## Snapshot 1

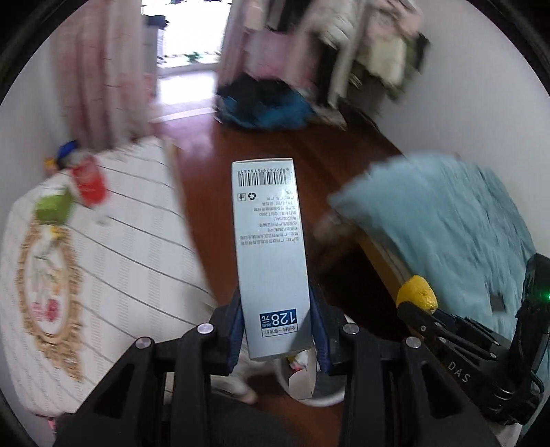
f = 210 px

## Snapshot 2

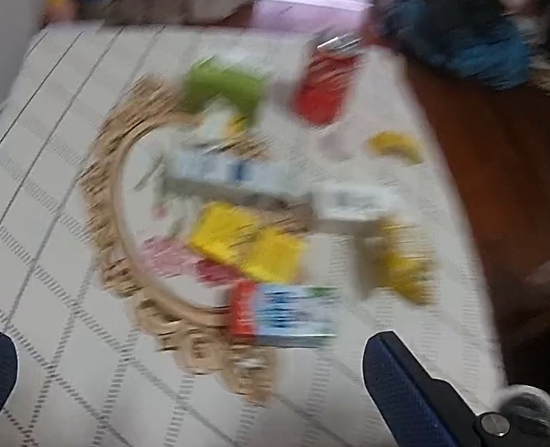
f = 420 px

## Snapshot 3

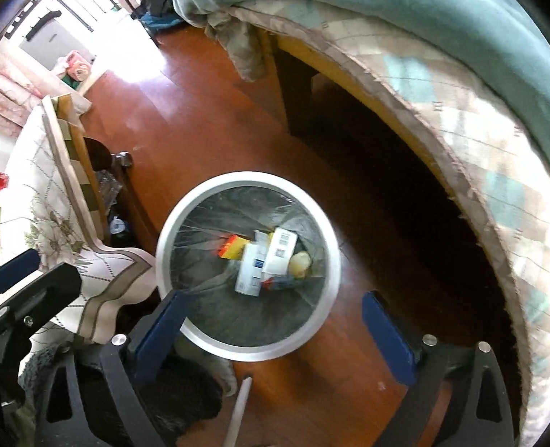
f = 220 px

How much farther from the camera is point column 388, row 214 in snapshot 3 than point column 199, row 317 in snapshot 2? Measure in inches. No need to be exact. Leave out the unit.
5
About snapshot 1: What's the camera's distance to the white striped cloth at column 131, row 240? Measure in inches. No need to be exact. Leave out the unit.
12
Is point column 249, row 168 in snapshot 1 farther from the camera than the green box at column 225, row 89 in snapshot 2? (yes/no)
No.
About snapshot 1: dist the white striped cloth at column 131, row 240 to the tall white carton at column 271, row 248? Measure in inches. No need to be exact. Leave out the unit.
13
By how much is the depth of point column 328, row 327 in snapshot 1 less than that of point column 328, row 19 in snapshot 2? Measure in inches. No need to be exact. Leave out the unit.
56
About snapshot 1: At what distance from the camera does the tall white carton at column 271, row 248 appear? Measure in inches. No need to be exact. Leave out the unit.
4
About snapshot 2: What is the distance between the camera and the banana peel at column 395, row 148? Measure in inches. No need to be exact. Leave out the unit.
21
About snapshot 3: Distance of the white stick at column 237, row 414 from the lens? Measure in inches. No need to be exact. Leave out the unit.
13
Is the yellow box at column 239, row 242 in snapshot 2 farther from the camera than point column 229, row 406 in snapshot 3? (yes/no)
No.
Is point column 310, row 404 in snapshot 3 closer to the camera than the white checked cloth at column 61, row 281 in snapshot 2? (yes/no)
No.
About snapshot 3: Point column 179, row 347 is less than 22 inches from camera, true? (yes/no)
Yes.
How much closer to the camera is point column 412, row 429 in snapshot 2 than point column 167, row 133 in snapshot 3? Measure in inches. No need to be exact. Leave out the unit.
22
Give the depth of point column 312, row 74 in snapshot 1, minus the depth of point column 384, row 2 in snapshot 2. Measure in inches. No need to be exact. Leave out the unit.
-11
